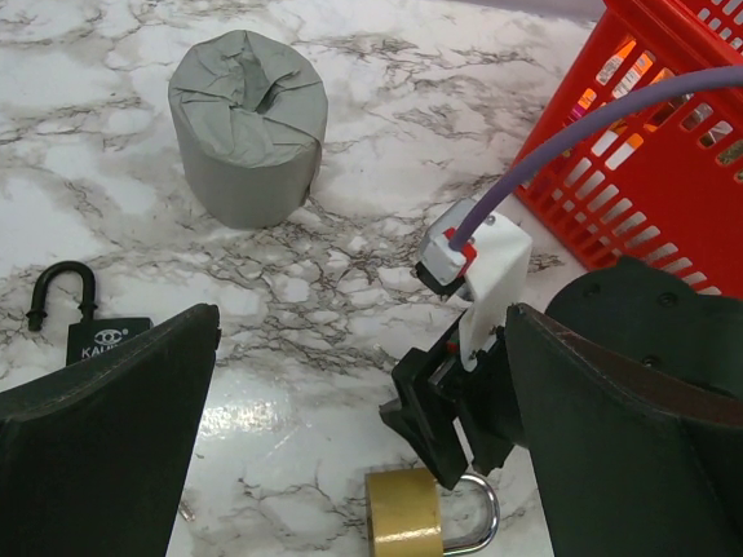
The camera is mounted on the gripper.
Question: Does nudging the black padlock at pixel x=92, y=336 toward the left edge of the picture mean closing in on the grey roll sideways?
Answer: No.

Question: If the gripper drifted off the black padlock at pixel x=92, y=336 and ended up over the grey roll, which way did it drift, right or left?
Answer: Right.

